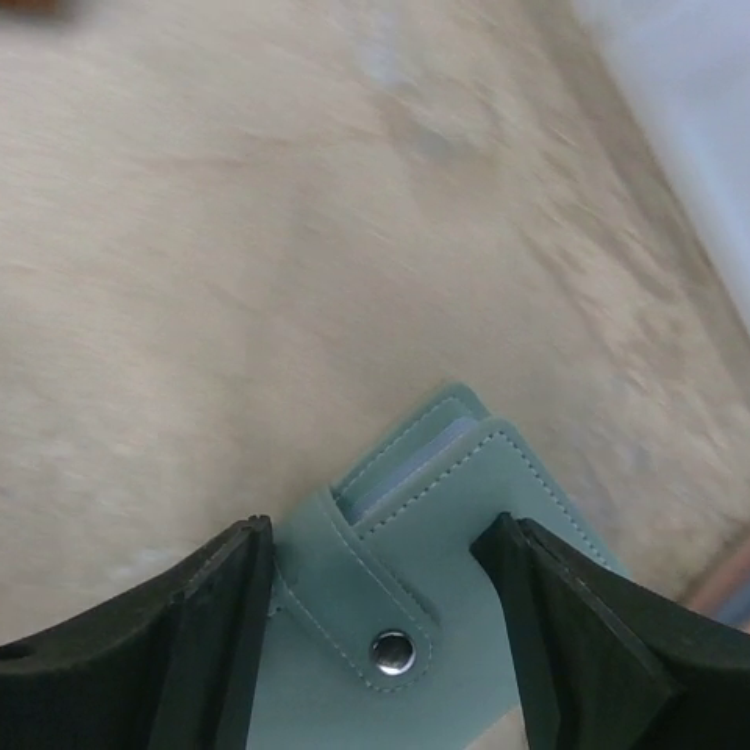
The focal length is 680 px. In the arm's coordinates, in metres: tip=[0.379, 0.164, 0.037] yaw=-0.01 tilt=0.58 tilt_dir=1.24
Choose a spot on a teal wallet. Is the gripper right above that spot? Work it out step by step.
Teal wallet: at (432, 602)
Spot straight below the gripper: (384, 549)
Gap right in the image ≈ 0.010 m
Gap up in the image ≈ -0.012 m
Image right, in the arm's axes = (cos(yaw), sin(yaw)) = (cos(-0.01), sin(-0.01)) = (1.000, -0.010)
Image up, in the arm's axes = (-sin(yaw), cos(yaw)) = (0.010, 1.000)
Move = gap right × image right + gap up × image up = 0.010 × (1.000, -0.010) + (-0.012) × (0.010, 1.000) = (0.010, -0.012) m
New position = tip + move = (0.379, 0.164) + (0.010, -0.012) = (0.389, 0.152) m
Length of the move = √(0.010² + (-0.012)²) = 0.016 m
Lined up (within 0.02 m)? 0.016 < 0.02, so yes
